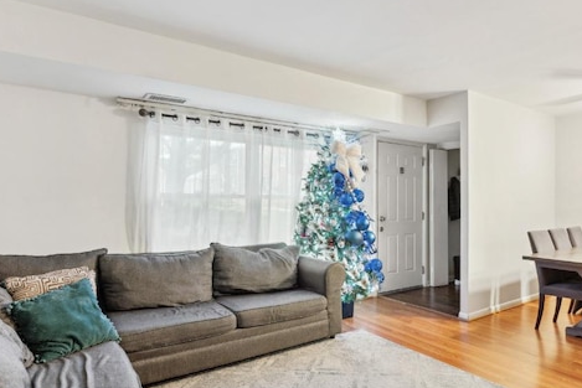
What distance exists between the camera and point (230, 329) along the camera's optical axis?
9.31 ft

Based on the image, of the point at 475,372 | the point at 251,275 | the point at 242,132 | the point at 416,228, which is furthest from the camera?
the point at 416,228

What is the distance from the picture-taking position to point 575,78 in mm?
3568

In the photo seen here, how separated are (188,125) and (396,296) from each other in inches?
131

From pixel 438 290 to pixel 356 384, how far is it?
10.6 feet

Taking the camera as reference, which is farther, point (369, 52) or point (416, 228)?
point (416, 228)

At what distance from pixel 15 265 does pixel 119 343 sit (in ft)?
2.99

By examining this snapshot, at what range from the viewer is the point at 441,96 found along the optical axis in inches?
167

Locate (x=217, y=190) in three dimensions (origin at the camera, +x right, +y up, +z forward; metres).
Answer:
(-0.72, 0.03, 3.92)

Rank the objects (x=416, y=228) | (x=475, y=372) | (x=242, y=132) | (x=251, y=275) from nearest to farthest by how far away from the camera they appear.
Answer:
(x=475, y=372) < (x=251, y=275) < (x=242, y=132) < (x=416, y=228)

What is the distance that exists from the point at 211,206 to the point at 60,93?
5.04ft

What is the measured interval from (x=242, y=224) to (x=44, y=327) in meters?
2.10

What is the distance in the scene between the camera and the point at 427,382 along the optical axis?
8.39 feet

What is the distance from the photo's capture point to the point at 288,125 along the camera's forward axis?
4362 millimetres

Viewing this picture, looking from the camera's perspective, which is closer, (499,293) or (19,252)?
(19,252)

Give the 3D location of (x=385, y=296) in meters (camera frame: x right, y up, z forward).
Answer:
(1.25, -1.36, 4.99)

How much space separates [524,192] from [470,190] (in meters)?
1.20

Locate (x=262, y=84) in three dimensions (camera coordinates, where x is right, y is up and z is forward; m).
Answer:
(-0.23, 0.92, 3.35)

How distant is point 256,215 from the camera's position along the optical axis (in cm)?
413

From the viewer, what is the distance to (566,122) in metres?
5.05

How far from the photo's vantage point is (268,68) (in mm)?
3394

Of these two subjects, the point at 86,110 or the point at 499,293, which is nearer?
the point at 86,110

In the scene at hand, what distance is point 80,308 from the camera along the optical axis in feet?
7.80
